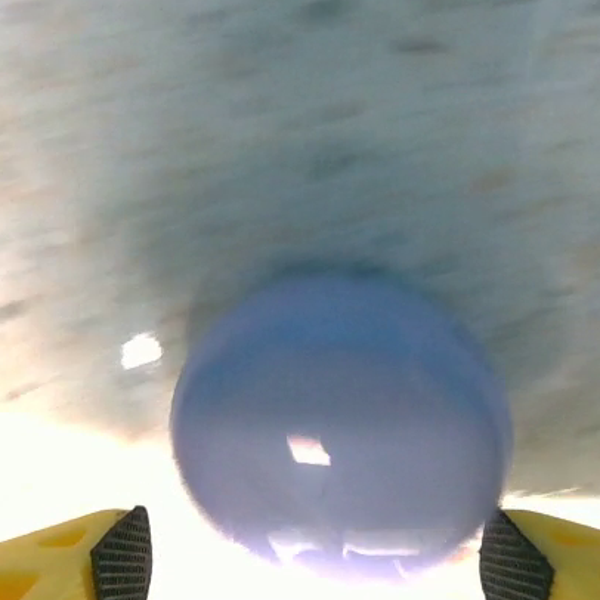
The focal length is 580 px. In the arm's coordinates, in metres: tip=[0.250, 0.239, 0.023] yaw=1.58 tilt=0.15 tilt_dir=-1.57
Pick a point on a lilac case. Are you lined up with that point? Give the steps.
Lilac case: at (342, 407)
Spot straight below the gripper: (315, 538)
Error right in the image: about 0.004 m
Error up in the image: about 0.026 m
Image right, in the arm's axes = (cos(yaw), sin(yaw)) = (cos(1.58), sin(1.58)) = (-0.009, 1.000)
Image up, in the arm's axes = (-sin(yaw), cos(yaw)) = (-1.000, -0.009)
Move = error right * image right + error up * image up = 0.004 * (-0.009, 1.000) + 0.026 * (-1.000, -0.009) = (-0.026, 0.004) m
Target = tip + move = (0.250, 0.239) + (-0.026, 0.004) = (0.224, 0.243) m
Length of the move = sqrt((-0.026)^2 + 0.004^2) = 0.026 m
Lined up (within 0.02 m)? 0.026 >= 0.02, so no
